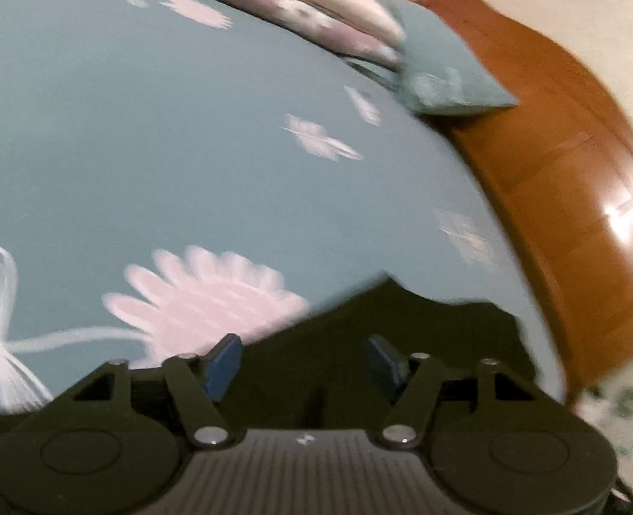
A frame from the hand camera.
Need the closer of the spot at (44, 174) and the wooden headboard near (566, 190) to the camera.
spot at (44, 174)
What distance is the spot at (186, 276) from the camera at, in millimeters?
196
Which has the larger distance to the camera, the spot at (530, 134) or the spot at (146, 210)?
spot at (530, 134)
The spot at (146, 210) is how far from the spot at (530, 134), in millimeters?
1055
Is the spot at (449, 87) farther from the camera than the spot at (546, 285), or is it the other way around?
spot at (449, 87)
What depth would a depth sensor at the camera report for the spot at (341, 344), in millimeters?
225
Q: distance between the wooden headboard near (566, 190) and the spot at (186, 276), in millimeters?
971
Report the point-to-point distance between the spot at (449, 87) and the spot at (44, 174). (Unit: millimeters)
1004
